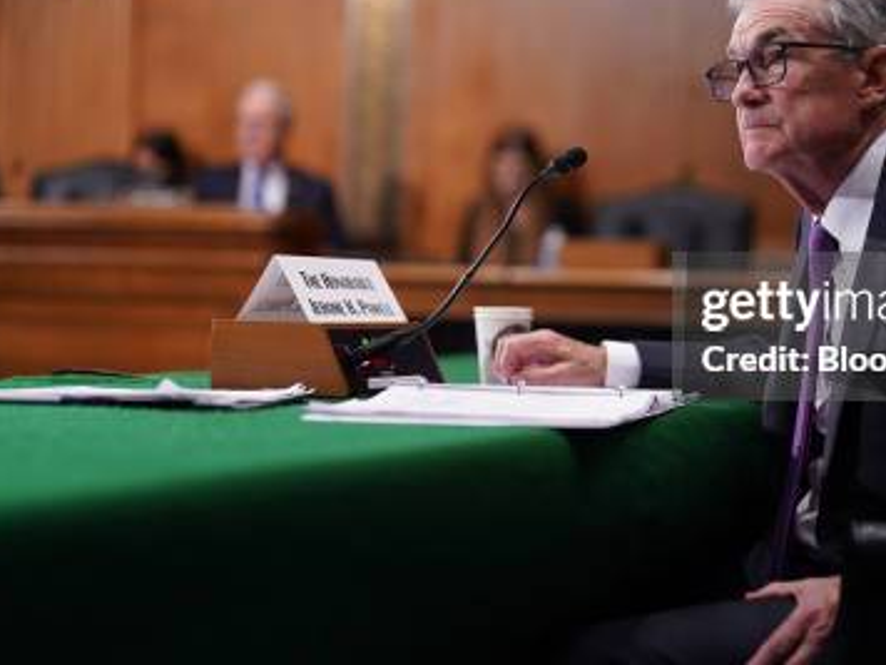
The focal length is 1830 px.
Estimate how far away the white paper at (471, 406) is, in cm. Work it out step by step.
Edges: (308, 403), (664, 413)
True span across the view ≈ 33.9 cm
Span in pixels = sqrt((664 - 308)^2 + (413 - 403)^2) = 356 px
Distance = focal length * true span / span in pixels = 1830 * 33.9 / 356 = 174.3 cm
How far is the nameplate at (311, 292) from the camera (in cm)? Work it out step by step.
Edges: (239, 308), (406, 316)
True span across the view ≈ 18.1 cm
Span in pixels = sqrt((406 - 239)^2 + (316 - 308)^2) = 167 px
Distance = focal length * true span / span in pixels = 1830 * 18.1 / 167 = 198.3 cm
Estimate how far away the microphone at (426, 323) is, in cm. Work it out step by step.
Edges: (361, 364), (585, 148)
True span across the view ≈ 34.5 cm
Span in pixels = sqrt((585 - 361)^2 + (364 - 148)^2) = 311 px
Distance = focal length * true span / span in pixels = 1830 * 34.5 / 311 = 203.0 cm
